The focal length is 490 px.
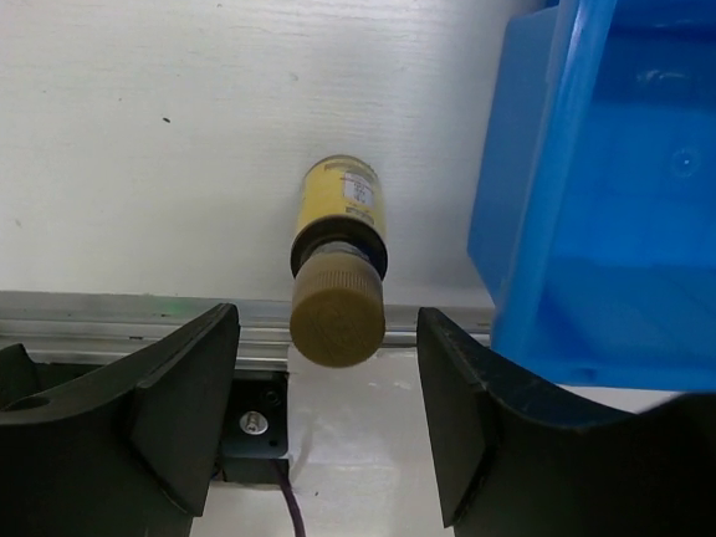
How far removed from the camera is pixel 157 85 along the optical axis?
0.832 feet

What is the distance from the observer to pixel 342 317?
0.464 ft

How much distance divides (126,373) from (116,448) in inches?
0.78

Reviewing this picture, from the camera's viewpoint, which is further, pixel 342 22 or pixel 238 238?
pixel 238 238

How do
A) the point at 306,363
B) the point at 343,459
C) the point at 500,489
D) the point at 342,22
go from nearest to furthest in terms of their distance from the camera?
the point at 500,489, the point at 342,22, the point at 306,363, the point at 343,459

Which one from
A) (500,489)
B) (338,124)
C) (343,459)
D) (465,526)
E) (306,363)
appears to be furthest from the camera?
(343,459)

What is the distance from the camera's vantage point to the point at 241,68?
0.25m

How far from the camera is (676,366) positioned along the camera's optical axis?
20.5 cm

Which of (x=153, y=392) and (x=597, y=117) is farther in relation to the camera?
(x=597, y=117)

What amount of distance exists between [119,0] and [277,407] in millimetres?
258

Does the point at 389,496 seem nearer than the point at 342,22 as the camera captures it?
No

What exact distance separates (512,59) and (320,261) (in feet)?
0.51

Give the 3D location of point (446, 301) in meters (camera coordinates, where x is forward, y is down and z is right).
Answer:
(0.310, 0.021, 0.056)

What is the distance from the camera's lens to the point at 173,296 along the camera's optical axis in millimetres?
306

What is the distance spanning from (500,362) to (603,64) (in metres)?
0.22

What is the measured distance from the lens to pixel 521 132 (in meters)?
0.21

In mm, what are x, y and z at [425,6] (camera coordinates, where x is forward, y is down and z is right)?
(242, -131, 34)

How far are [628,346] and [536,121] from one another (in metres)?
0.11

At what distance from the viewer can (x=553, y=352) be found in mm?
203

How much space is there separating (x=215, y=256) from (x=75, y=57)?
0.424 ft

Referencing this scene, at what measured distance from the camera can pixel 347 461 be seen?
359 mm

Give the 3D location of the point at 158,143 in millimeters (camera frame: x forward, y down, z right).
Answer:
(266, -69, -111)

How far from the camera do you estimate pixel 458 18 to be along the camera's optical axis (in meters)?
0.24
